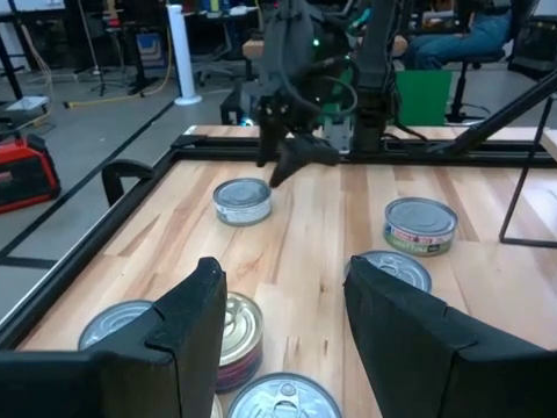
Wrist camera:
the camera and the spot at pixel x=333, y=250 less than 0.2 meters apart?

no

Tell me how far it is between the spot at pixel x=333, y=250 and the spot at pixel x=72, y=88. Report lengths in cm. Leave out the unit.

501.3

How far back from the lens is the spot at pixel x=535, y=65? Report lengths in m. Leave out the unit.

3.541

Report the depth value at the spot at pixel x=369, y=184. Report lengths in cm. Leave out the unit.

63.3

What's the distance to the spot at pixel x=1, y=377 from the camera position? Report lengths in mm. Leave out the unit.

33

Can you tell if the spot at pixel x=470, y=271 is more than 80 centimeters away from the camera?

no

